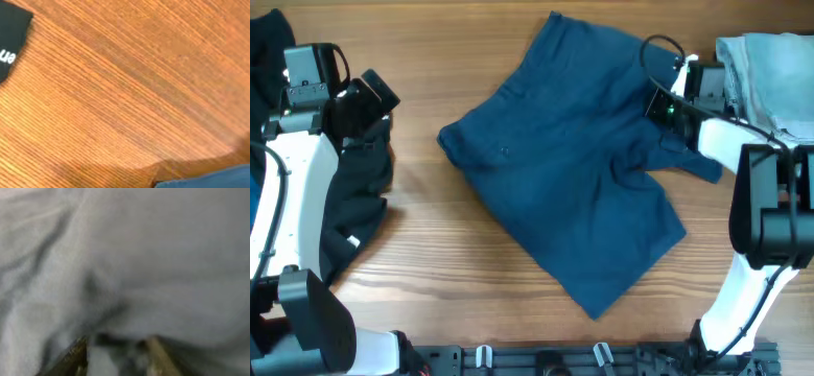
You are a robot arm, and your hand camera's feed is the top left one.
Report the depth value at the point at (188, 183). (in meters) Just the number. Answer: 0.298
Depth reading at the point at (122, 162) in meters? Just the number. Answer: 0.290
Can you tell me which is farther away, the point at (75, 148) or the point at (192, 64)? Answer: point at (192, 64)
